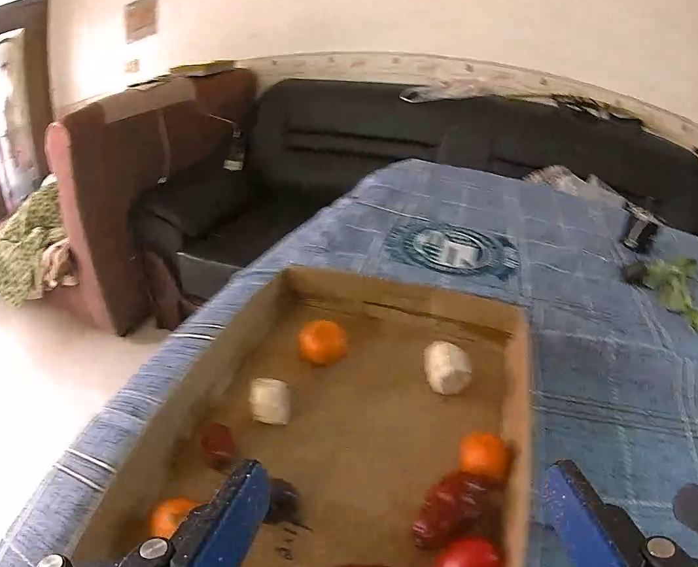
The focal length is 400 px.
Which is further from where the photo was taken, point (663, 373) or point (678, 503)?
point (663, 373)

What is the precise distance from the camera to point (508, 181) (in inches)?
26.65

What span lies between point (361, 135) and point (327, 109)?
0.612ft

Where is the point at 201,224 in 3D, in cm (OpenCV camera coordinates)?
(-50.6, -21.3, 130.8)

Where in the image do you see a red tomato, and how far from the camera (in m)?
(468, 566), 0.141 m

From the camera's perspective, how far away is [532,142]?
1.206 meters

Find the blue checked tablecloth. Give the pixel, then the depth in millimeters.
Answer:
(638, 372), 274 millimeters

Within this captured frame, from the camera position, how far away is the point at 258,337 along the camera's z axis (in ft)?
1.012

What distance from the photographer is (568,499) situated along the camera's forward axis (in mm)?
80

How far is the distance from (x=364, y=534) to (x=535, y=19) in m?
1.671

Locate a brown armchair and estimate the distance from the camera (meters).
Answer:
[102,189], 1.180 meters

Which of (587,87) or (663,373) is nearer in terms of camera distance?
(663,373)

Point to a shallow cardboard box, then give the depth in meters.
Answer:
(514,437), 0.210 meters

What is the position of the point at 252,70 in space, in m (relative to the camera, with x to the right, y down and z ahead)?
(-0.494, -1.046, 1.729)

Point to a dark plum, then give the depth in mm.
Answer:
[282, 498], 184 mm

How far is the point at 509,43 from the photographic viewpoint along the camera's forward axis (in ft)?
4.164

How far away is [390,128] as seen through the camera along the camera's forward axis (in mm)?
1376

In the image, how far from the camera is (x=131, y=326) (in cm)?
147.9

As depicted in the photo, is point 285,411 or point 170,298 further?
point 170,298

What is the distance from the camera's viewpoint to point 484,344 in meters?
0.306

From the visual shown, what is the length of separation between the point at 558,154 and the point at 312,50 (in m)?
1.131

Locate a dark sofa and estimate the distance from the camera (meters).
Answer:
[475, 130], 1.268 meters

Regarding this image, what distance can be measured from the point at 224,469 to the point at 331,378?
0.327 ft
